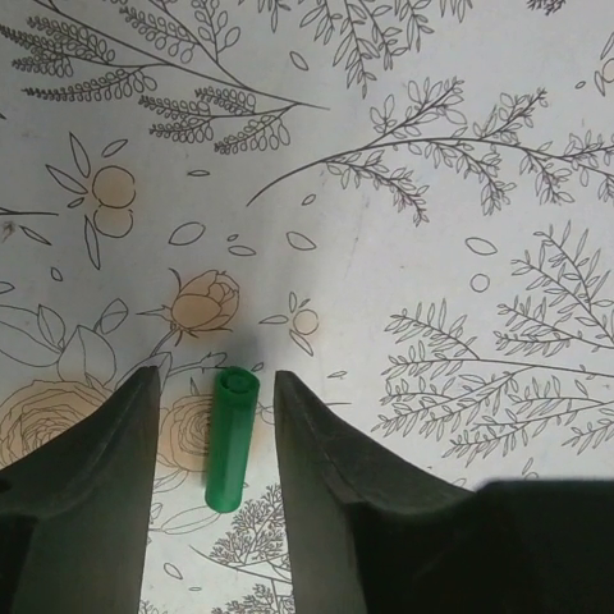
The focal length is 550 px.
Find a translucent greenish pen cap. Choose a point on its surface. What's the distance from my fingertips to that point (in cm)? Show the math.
Where the fingertips would meet: pixel (220, 382), depth ≈ 14.9 cm
Translucent greenish pen cap: pixel (234, 383), depth ≈ 15.3 cm
Forward = object depth − fingertip depth = 15.3 − 14.9 = 0.4 cm
Right of the fingertips ≈ 0.4 cm
Down from the fingertips ≈ 0.1 cm
Distance = √(forward² + right² + down²) = √(0.4² + 0.4² + 0.1²) = 0.6 cm
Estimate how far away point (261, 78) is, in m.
0.133
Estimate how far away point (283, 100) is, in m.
0.136
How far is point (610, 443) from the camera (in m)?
0.198
